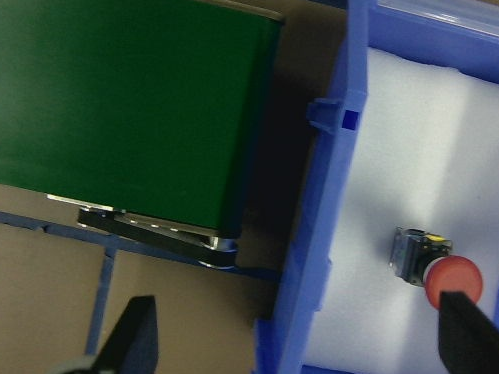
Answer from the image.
For the next grasp on the red-capped button, shift left or shift right? Reply in plain English. Answer: From what I can see, right.
What is the projected distance from the fingertips to the red-capped button along the approach direction (centimetres)? Reply in plain English. Answer: Roughly 13.8 centimeters ahead of the tips.
